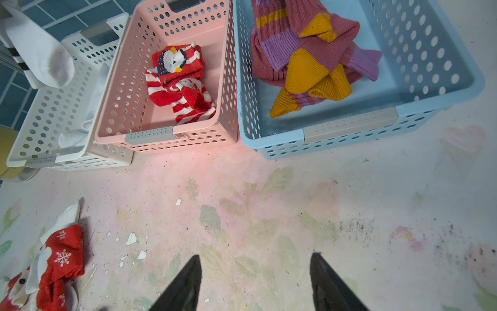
Viewed through the wrist-mounted camera, the blue basket near (x=430, y=73) is displaced vertically from the gripper's boresight by 82 mm up.
The blue basket near (x=430, y=73) is positioned to the gripper's right.
In the pointing direction, the distance still to close between the jaws and the pink basket near (x=137, y=124) is 261 mm.
Depth-wise, along the approach, the blue basket near (x=430, y=73) lies in front of the fingers by 146 mm.
Compared with the jaws, the pink basket near (x=137, y=124) is off to the left.
